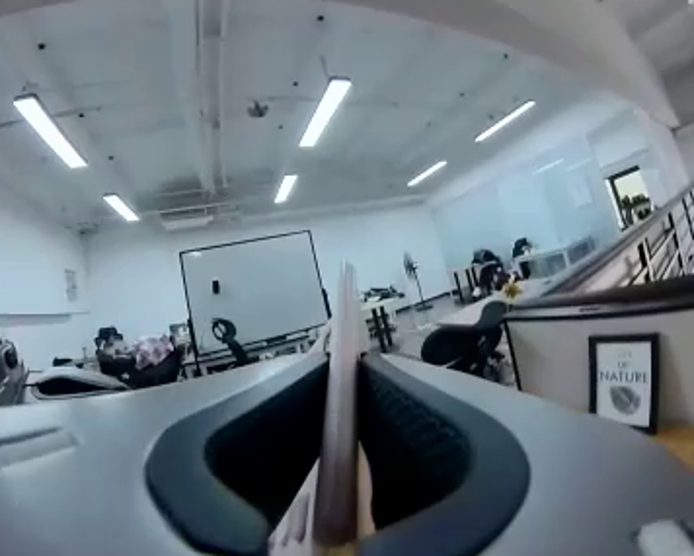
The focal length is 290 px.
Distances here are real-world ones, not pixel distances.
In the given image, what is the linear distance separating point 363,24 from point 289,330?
3.228 metres

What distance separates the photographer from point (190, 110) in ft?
9.237

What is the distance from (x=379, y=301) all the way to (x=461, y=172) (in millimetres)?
3380

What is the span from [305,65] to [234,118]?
1220 millimetres

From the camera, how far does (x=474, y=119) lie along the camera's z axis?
4.828m

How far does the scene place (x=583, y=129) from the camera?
3.587 metres

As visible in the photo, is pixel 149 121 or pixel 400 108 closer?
pixel 149 121

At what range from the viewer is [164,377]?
224.5 centimetres

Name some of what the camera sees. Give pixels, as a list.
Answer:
- calculator (338, 398)

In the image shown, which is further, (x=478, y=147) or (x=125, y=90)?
(x=478, y=147)

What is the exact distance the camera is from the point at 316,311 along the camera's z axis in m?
2.775

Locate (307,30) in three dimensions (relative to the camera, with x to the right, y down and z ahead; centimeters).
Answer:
(-42.5, -250.0, 233.2)

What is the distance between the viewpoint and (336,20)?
2280mm

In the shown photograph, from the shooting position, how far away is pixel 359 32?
2.497 metres

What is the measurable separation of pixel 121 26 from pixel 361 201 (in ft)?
16.121

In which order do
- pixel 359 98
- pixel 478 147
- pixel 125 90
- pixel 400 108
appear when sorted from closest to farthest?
1. pixel 125 90
2. pixel 359 98
3. pixel 400 108
4. pixel 478 147

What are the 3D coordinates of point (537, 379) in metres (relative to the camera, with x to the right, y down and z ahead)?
(0.509, 0.293, 0.724)

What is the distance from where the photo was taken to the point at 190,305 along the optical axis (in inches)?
94.18
